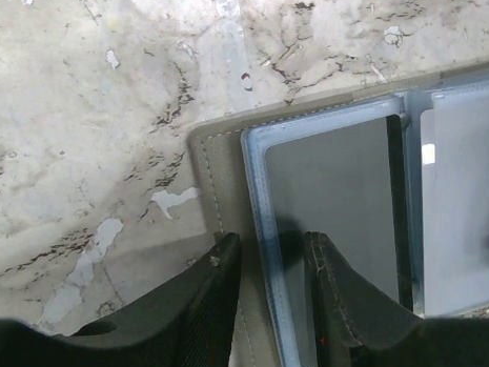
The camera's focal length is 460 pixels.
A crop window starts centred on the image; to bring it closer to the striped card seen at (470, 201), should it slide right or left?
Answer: right
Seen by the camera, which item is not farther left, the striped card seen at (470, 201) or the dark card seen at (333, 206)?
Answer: the striped card
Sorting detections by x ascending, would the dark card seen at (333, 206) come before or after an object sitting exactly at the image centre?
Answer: after
